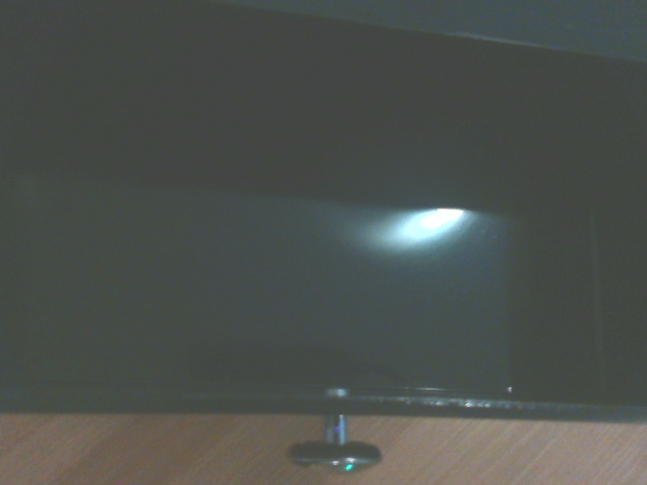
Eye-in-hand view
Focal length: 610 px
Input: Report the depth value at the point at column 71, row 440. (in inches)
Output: 9.1 in.
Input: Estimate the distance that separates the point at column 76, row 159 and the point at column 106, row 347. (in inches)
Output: 3.0 in.
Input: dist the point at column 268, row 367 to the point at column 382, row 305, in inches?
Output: 2.2 in.
